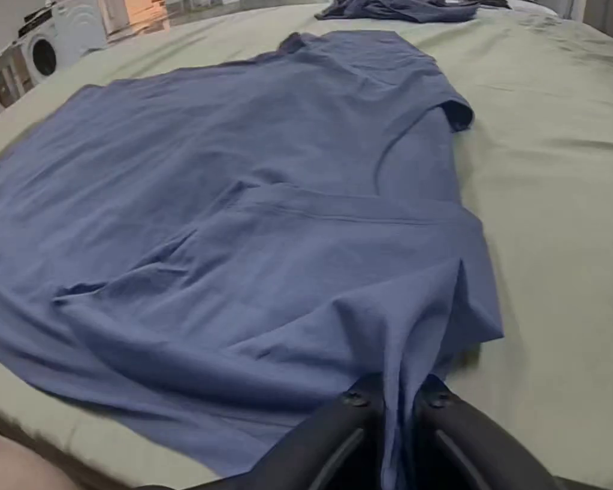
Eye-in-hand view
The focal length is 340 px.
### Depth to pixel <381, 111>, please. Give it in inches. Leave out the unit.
11

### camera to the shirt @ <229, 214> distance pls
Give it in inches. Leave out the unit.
8

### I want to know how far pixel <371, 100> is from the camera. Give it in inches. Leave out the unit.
11

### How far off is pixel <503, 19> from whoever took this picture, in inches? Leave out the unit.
24

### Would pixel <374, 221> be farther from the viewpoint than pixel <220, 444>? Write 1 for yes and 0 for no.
1

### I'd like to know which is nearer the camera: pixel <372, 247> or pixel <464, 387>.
pixel <464, 387>

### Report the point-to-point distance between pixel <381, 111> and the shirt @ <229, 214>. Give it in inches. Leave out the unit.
6

